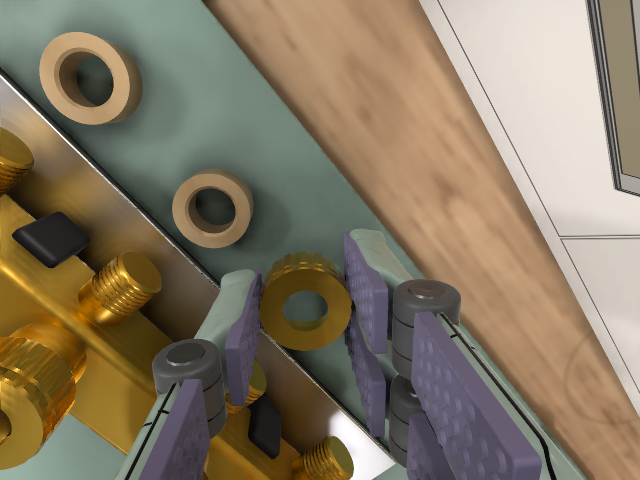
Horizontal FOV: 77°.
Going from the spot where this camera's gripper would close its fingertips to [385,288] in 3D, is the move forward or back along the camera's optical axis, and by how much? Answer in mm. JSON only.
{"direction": "back", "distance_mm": 33}

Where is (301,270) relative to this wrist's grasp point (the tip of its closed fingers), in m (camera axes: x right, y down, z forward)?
(-0.001, -0.014, -0.001)

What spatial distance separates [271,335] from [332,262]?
3.2 centimetres

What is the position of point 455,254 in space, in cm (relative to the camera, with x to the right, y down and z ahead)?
(6.1, 0.6, 17.9)

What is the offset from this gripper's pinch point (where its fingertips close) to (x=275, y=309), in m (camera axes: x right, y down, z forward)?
(-0.010, -0.001, 0.003)

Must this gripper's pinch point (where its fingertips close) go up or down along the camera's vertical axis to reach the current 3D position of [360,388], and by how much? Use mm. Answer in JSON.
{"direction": "down", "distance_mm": 20}

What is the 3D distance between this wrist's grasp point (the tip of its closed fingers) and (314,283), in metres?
0.010

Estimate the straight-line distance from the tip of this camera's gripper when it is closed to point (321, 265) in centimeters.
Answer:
1.7

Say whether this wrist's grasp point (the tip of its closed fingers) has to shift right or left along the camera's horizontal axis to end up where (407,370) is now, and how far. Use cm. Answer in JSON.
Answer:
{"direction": "right", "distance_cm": 2.5}

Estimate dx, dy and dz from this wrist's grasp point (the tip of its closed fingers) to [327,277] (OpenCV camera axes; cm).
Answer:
(0.7, -1.2, 0.1)

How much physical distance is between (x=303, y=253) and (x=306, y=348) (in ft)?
0.106

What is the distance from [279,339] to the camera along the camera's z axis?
0.135m

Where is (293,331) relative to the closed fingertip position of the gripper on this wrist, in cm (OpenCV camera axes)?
(-0.4, 0.7, 0.6)

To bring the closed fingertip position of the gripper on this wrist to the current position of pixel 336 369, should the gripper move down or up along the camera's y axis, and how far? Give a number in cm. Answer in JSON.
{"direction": "down", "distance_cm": 3.6}

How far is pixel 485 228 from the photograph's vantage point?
17.6 centimetres

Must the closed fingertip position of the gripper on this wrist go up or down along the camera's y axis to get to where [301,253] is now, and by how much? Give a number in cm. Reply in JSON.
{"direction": "up", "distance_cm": 1.9}

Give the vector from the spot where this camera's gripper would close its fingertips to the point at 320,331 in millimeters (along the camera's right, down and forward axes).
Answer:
(5, 7, 7)

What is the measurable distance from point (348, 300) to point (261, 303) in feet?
0.093

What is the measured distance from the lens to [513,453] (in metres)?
0.049

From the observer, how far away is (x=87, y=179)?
147 millimetres
